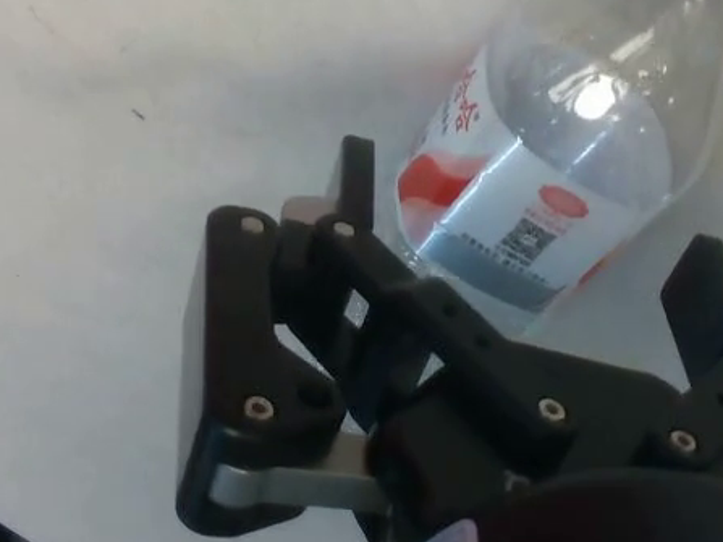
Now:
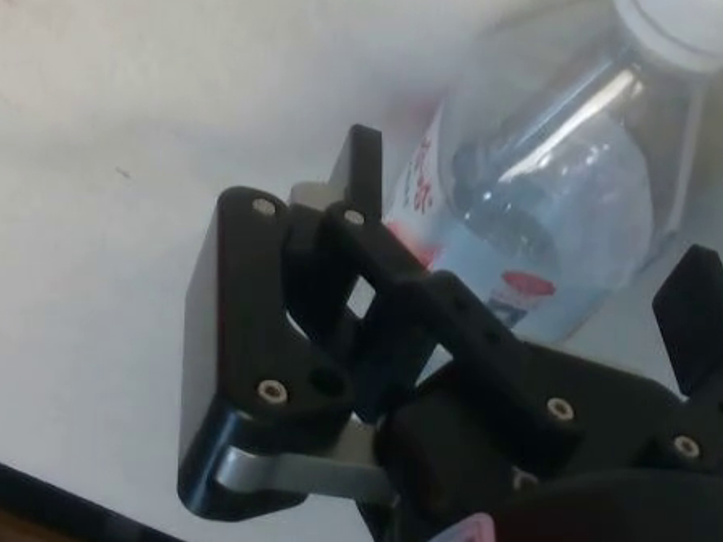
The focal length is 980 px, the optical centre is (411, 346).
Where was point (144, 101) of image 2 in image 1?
[194, 40]
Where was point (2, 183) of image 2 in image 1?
[21, 124]
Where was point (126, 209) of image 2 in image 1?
[145, 164]
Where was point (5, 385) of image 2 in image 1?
out of view
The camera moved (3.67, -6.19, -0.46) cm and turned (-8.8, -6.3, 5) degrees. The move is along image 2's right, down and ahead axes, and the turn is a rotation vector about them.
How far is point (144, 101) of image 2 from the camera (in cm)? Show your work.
Match in image 1: (194, 40)
Lens distortion: small
Without the rotation = (194, 40) rotated by (8.8, 6.3, -5) degrees = (262, -110)
Shift in y = -110 - 101 = -211 px
Pixels from centre = -110 - 346 = -456 px
Depth = (focal length * move down - pixels from centre * move ahead) / shift = (980 * (-6.19) - (-456) * (-0.46)) / (-211) = (-6066.2 - 209.76) / (-211) = -6275.96 / (-211) = 29.7 cm
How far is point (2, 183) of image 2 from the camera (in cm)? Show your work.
Match in image 1: (21, 124)
Lens distortion: small
Without the rotation = (21, 124) rotated by (8.8, 6.3, -5) degrees = (103, 2)
Shift in y = 2 - 183 = -181 px
Pixels from centre = 2 - 346 = -344 px
Depth = (focal length * move down - pixels from centre * move ahead) / shift = (980 * (-6.19) - (-344) * (-0.46)) / (-181) = (-6066.2 - 158.24) / (-181) = -6224.44 / (-181) = 34.4 cm
